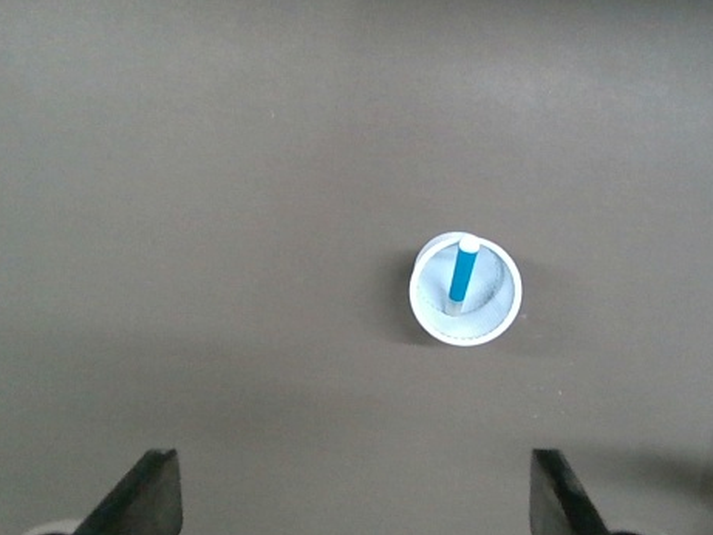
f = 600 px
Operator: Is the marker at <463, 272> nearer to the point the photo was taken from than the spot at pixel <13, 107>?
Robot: yes
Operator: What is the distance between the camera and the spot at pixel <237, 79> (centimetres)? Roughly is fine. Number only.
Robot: 57
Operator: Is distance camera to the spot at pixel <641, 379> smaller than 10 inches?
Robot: no
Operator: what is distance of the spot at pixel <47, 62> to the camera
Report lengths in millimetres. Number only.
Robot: 581
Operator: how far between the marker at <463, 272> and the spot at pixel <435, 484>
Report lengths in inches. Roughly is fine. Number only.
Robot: 10
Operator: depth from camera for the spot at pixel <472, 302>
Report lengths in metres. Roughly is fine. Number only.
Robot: 0.57
